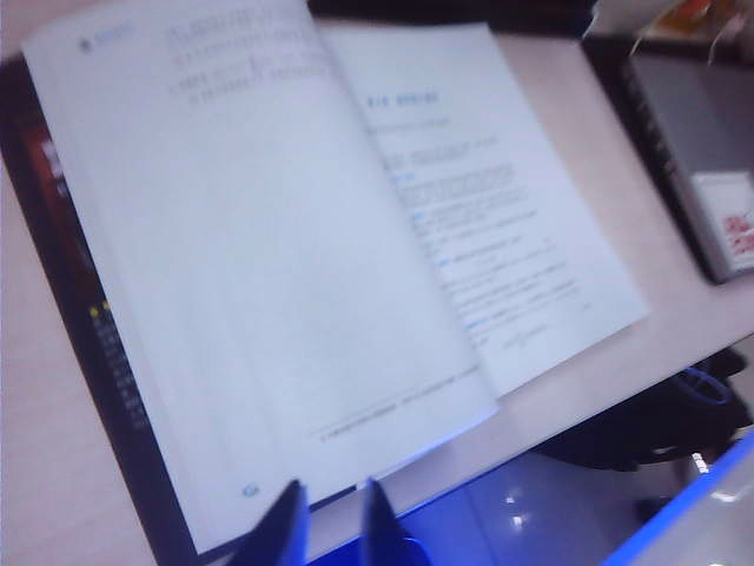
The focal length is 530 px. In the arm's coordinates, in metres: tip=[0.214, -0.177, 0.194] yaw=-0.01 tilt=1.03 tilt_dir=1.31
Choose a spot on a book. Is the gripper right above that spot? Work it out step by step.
Book: at (295, 236)
Where the gripper would land: (218, 531)
Gap right in the image ≈ 0.008 m
Gap up in the image ≈ 0.119 m
Image right, in the arm's axes = (cos(yaw), sin(yaw)) = (cos(-0.01), sin(-0.01)) = (1.000, -0.010)
Image up, in the arm's axes = (-sin(yaw), cos(yaw)) = (0.010, 1.000)
Move = gap right · image right + gap up · image up = 0.008 · (1.000, -0.010) + 0.119 · (0.010, 1.000) = (0.009, 0.119) m
Target = tip + move = (0.214, -0.177) + (0.009, 0.119) = (0.223, -0.058) m
Length of the move = √(0.009² + 0.119²) = 0.119 m
Lined up (within 0.02 m)? 0.119 ≥ 0.02, so no
